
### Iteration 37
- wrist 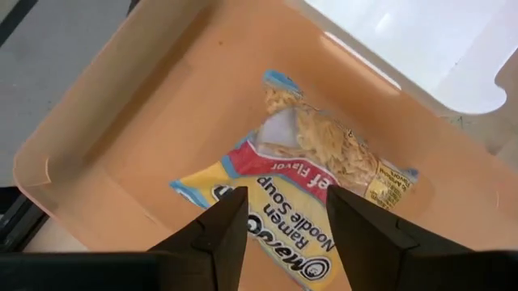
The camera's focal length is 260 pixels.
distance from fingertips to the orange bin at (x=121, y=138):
0.169 m.

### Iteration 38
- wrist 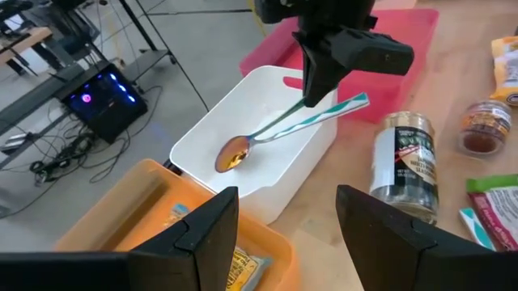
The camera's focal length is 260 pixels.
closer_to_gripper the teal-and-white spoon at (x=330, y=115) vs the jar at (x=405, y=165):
The jar.

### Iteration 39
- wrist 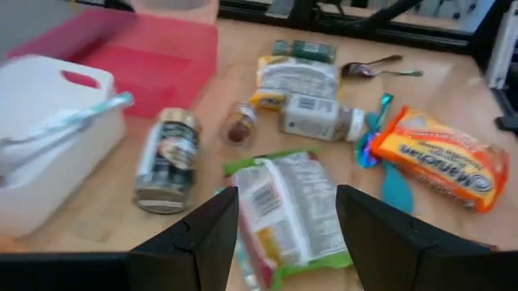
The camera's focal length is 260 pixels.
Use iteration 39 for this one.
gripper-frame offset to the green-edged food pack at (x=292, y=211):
Right: 0.019 m; down: 0.084 m; forward: 0.114 m.

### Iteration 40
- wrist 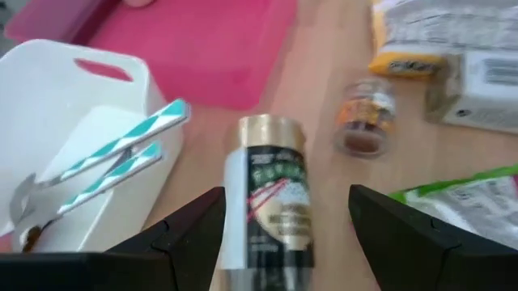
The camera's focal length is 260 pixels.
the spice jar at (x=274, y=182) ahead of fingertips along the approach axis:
0.041 m.
